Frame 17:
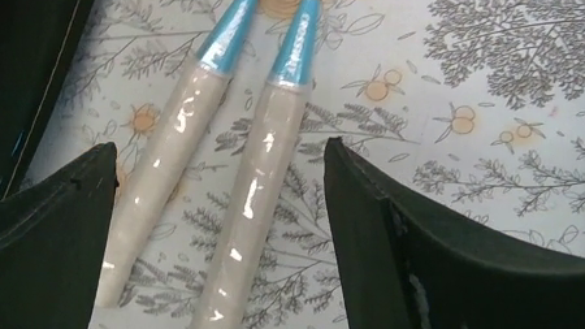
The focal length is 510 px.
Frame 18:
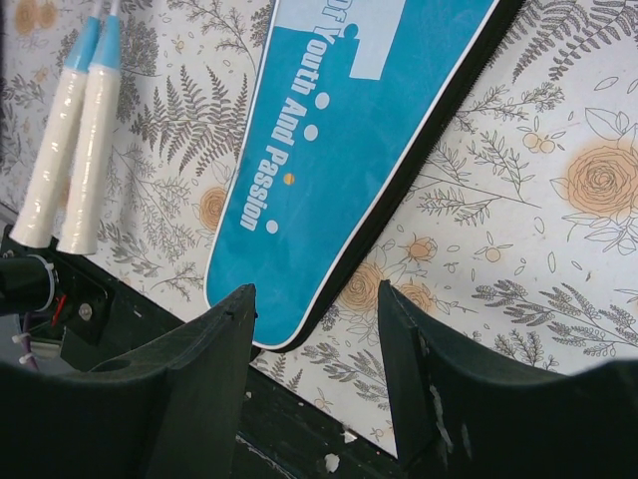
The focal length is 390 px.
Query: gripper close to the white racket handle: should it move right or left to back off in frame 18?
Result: Right
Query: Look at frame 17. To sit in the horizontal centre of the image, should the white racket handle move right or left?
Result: Right
